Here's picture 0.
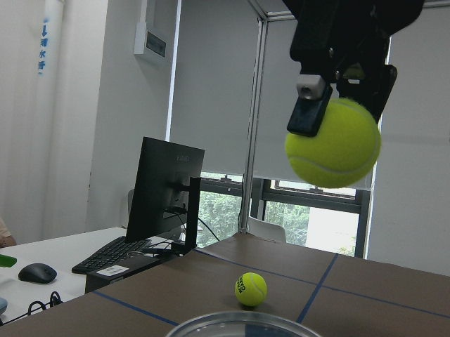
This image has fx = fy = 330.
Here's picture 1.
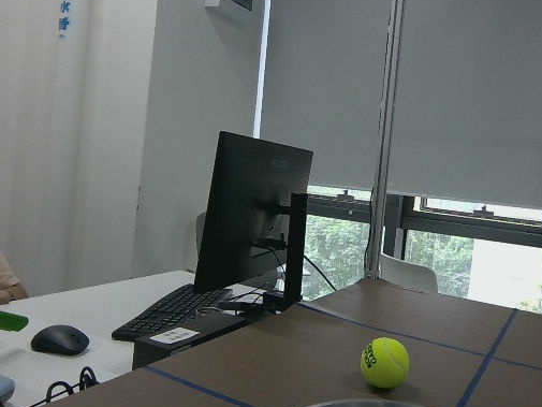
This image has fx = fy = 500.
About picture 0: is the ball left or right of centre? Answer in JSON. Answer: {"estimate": "right"}
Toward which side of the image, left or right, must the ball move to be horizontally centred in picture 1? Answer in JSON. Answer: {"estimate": "left"}
